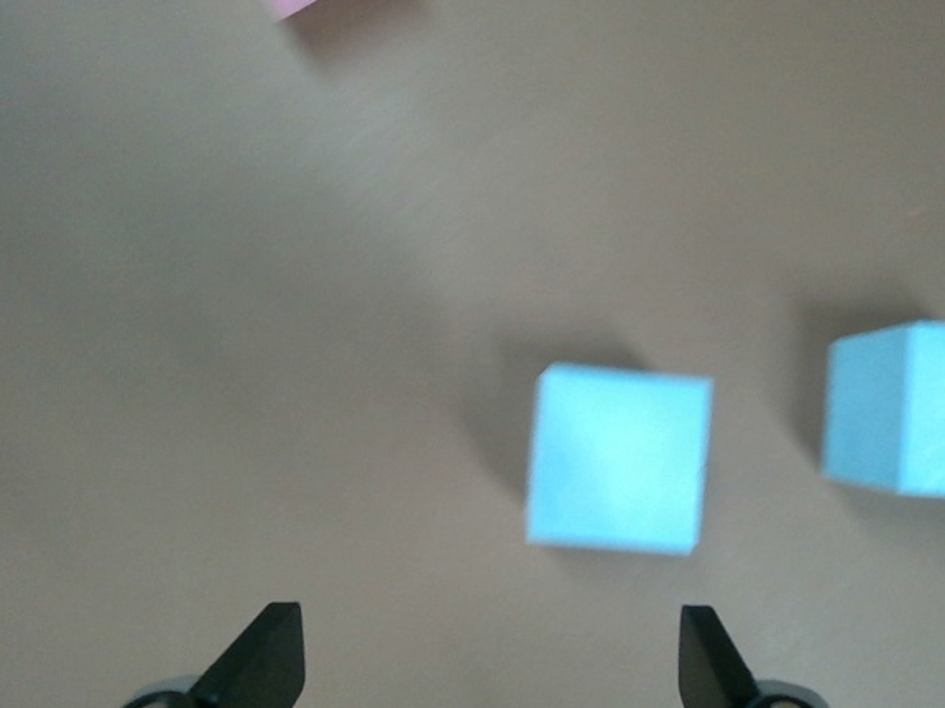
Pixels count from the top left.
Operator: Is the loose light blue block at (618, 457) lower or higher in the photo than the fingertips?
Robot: Higher.
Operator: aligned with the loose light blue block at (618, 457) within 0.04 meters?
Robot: No.
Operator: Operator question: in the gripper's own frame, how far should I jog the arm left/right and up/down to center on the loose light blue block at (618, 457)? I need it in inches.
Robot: Right 1.6 inches / up 1.4 inches.
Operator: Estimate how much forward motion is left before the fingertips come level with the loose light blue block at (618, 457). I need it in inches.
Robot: 2.6 inches.
